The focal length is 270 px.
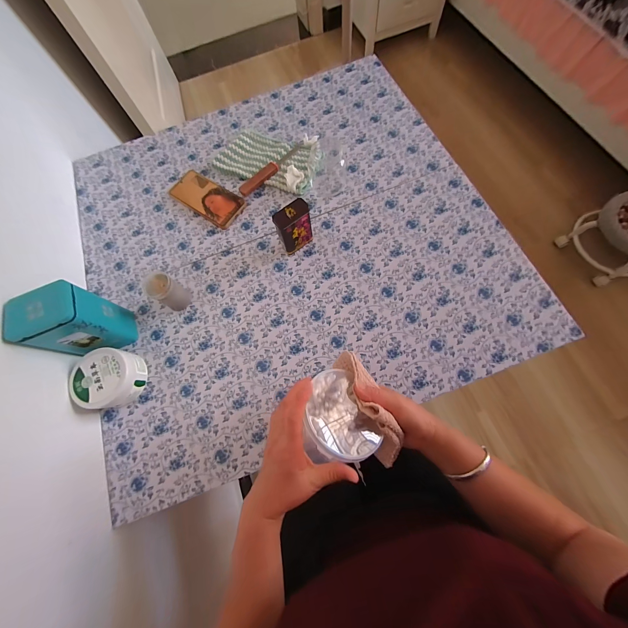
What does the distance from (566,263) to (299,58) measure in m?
1.875

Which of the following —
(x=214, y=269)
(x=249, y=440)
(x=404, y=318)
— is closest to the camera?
(x=249, y=440)

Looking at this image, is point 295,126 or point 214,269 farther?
point 295,126

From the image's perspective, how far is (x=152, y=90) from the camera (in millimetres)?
1114

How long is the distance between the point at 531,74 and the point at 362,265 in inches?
60.74

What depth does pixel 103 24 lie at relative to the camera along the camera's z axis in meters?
0.846

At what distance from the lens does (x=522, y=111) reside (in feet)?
4.249

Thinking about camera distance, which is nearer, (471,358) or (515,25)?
(471,358)

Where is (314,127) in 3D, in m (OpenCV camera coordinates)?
(0.001, -0.436, 0.630)

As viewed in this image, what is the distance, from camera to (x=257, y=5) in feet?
5.922

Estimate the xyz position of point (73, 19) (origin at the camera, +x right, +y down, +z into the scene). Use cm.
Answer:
(-63.1, -77.2, 70.7)

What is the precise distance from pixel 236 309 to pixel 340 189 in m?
0.326

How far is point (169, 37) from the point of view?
5.765 feet

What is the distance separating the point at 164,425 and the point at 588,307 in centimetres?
149.3

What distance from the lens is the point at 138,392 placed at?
0.451 m

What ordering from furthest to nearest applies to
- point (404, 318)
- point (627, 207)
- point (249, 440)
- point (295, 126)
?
point (627, 207) > point (295, 126) > point (404, 318) > point (249, 440)

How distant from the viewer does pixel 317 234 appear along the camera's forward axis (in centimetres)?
53.6

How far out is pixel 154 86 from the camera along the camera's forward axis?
46.14 inches

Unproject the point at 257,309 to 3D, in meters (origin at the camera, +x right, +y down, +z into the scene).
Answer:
(-0.103, -0.008, 0.494)

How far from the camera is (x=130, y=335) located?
493 millimetres

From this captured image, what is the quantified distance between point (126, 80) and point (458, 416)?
158.7cm

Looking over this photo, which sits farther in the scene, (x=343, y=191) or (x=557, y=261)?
(x=557, y=261)

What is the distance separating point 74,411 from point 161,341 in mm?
153
